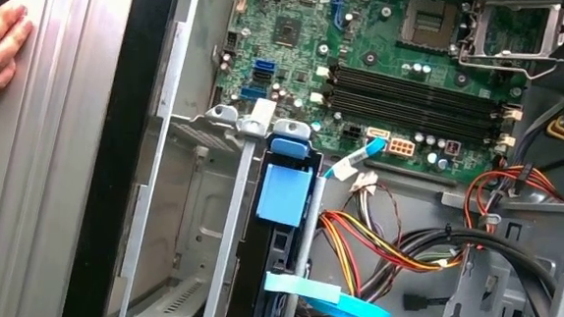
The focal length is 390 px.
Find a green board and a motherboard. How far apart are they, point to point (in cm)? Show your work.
Green board: pixel (374, 34), depth ≈ 31.5 cm
Motherboard: pixel (361, 49), depth ≈ 31.6 cm
Offset in the image plane ≈ 1.6 cm
Depth offset = 31.6 − 31.5 = 0.1 cm
Straight-line distance = √(offset in the image plane² + depth offset²) = √(1.6² + 0.1²) = 1.6 cm
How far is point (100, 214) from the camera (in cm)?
17.3
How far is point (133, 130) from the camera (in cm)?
17.1
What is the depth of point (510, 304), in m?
0.318
